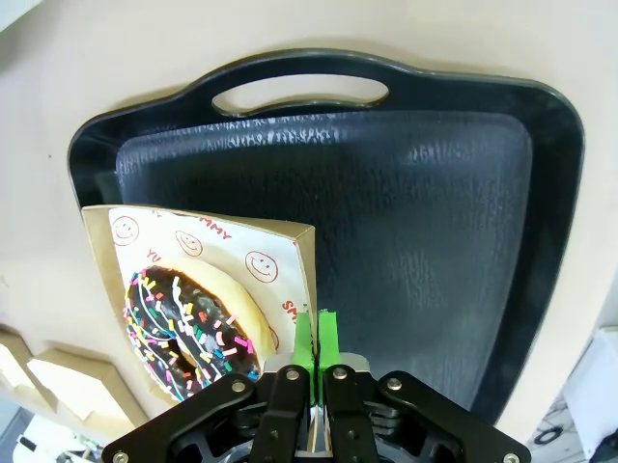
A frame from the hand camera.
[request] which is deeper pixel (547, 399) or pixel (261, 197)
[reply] pixel (547, 399)
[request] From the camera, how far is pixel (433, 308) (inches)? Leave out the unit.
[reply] 8.6
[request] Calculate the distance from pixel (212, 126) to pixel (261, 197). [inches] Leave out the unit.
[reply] 1.9
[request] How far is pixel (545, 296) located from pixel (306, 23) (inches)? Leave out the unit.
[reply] 7.9
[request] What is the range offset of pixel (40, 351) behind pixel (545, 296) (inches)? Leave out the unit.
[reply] 6.6
